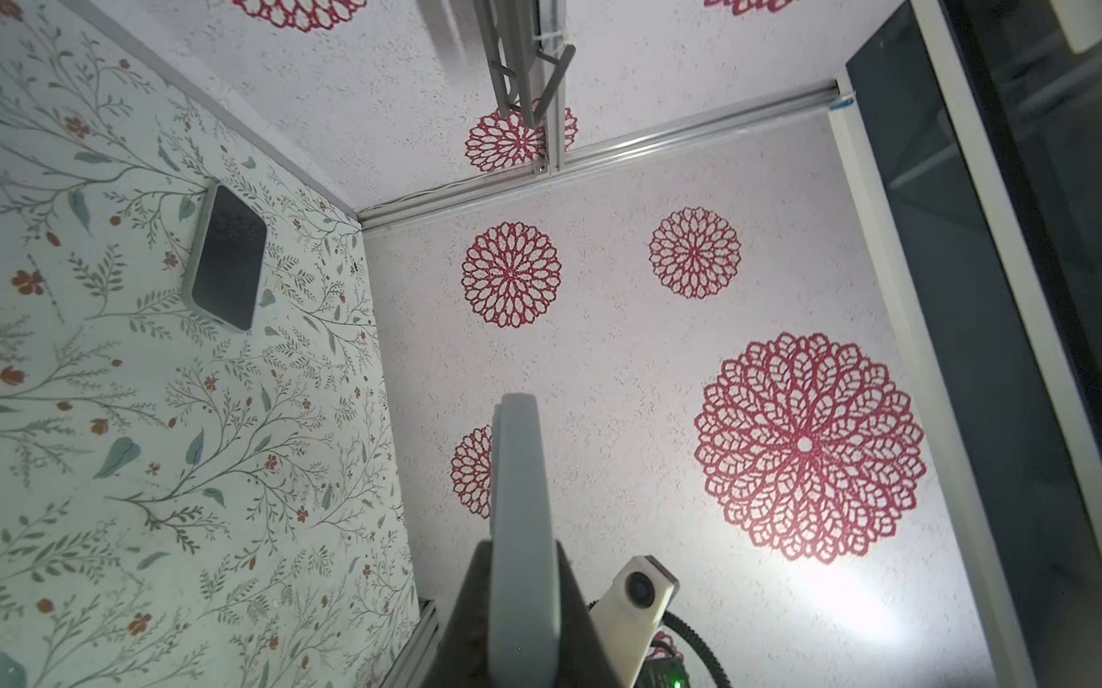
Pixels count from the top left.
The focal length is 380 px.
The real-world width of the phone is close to 0.075 m.
